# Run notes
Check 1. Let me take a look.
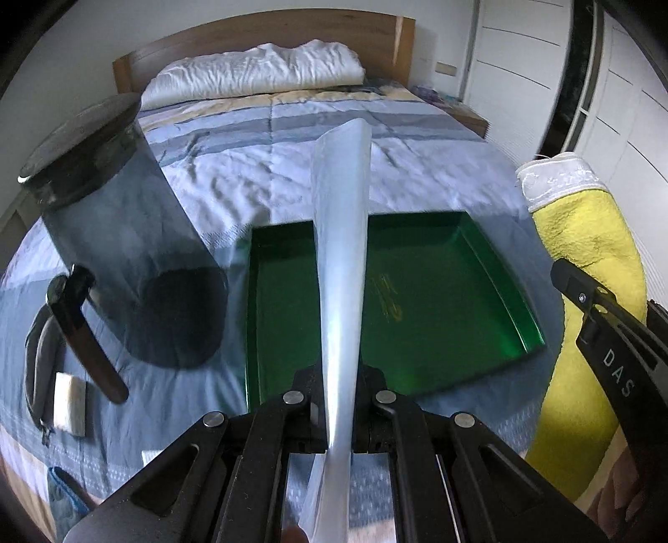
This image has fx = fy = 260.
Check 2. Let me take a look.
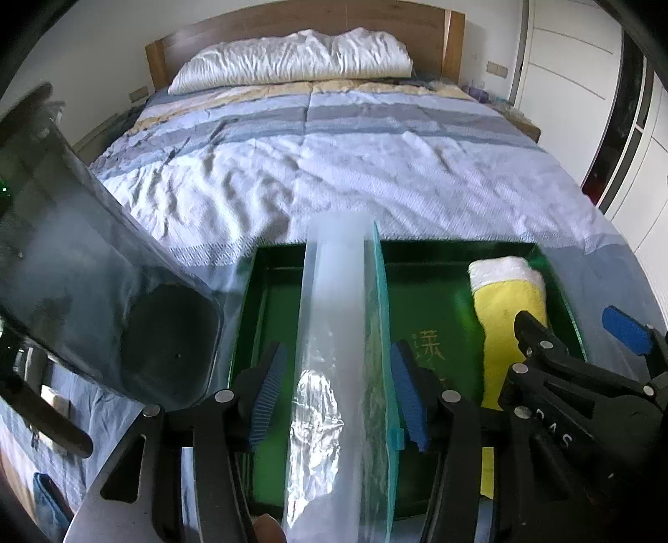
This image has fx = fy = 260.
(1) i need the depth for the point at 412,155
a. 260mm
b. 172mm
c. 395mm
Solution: c.
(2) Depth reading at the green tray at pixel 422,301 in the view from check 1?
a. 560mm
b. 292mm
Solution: b.
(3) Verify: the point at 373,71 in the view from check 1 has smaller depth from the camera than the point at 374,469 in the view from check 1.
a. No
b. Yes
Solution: a.
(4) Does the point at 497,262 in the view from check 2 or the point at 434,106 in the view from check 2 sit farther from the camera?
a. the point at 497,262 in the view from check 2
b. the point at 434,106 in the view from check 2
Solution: b.
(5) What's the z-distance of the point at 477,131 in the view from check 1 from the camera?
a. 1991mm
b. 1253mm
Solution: b.
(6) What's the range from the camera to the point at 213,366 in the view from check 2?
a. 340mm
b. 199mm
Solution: b.
